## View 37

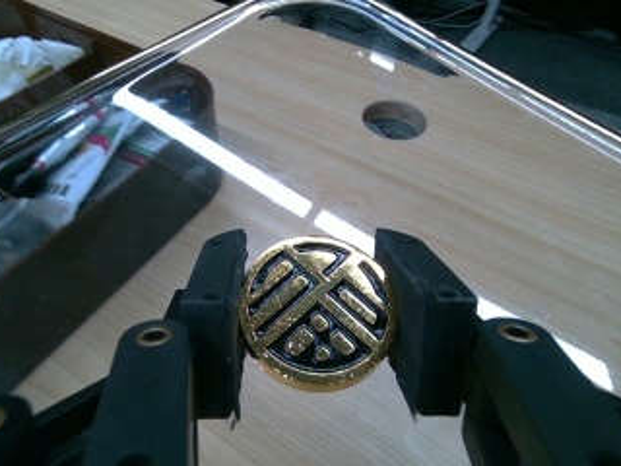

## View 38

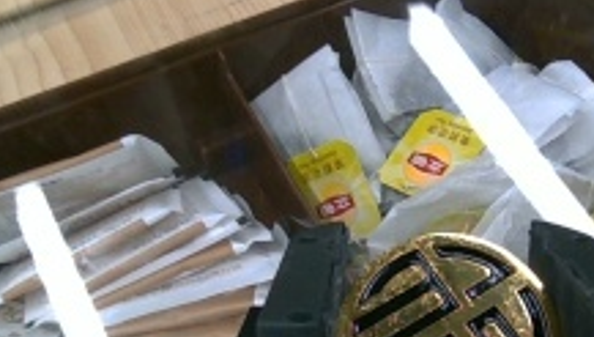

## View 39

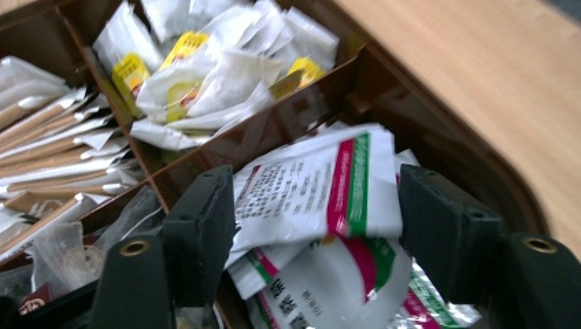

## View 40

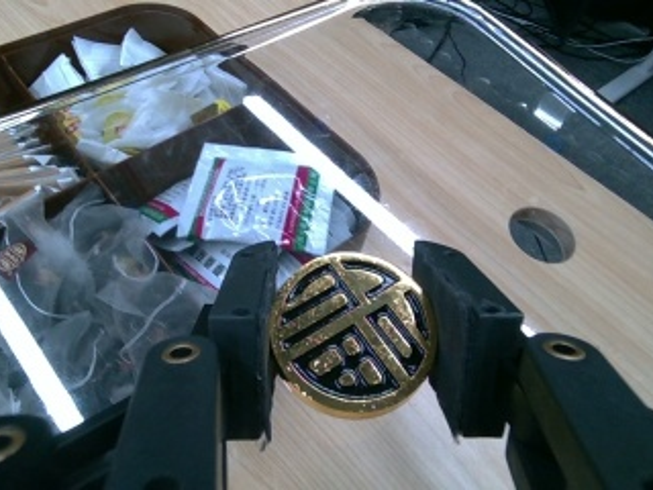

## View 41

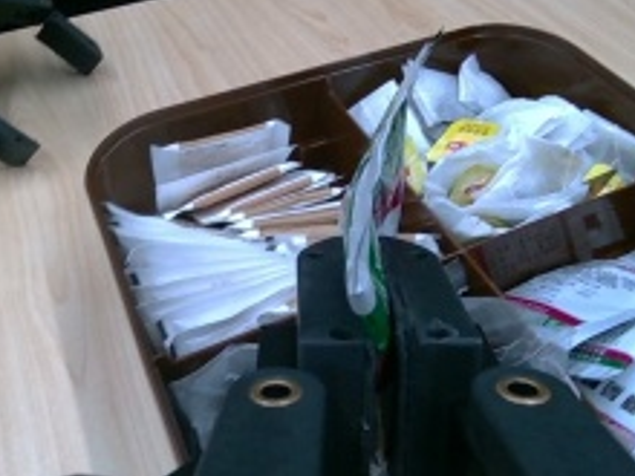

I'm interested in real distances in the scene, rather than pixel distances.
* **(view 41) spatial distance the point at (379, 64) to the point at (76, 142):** 18.6 cm
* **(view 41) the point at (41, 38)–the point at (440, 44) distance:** 25.4 cm
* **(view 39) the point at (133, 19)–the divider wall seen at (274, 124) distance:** 10.9 cm
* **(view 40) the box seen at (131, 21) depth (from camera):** 32.8 cm
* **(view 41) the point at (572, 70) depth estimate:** 32.8 cm
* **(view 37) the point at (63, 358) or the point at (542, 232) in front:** the point at (63, 358)
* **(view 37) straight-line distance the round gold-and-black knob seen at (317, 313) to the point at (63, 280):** 15.5 cm
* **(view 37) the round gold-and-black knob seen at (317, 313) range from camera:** 8.8 cm
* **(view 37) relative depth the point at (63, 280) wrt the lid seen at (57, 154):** -3.6 cm
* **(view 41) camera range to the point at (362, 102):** 33.0 cm
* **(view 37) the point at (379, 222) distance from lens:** 27.3 cm
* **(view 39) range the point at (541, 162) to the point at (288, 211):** 17.5 cm
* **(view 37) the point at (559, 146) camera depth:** 33.0 cm
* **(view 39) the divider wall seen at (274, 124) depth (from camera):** 16.0 cm
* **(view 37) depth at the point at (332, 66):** 38.2 cm
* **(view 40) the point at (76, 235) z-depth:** 22.2 cm
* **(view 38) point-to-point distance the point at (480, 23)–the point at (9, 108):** 16.2 cm
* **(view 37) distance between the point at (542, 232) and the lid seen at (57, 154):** 29.5 cm
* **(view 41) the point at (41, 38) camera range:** 40.4 cm
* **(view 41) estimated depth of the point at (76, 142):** 37.5 cm
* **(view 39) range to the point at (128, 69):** 17.6 cm
